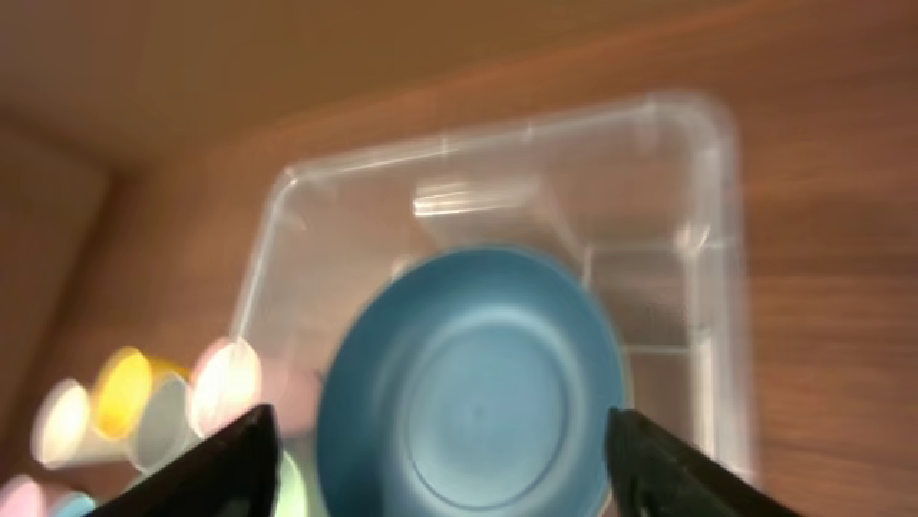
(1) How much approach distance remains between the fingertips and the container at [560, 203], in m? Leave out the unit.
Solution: 0.198
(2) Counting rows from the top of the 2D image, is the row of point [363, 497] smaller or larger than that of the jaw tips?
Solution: larger
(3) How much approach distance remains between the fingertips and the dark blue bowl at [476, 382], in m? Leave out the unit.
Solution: 0.193
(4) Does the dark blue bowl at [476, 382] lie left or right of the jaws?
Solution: right
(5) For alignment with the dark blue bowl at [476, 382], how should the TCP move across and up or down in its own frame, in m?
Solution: right by 0.014 / down by 0.148
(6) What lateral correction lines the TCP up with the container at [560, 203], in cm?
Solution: right by 6.2
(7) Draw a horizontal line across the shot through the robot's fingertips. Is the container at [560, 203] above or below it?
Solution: above
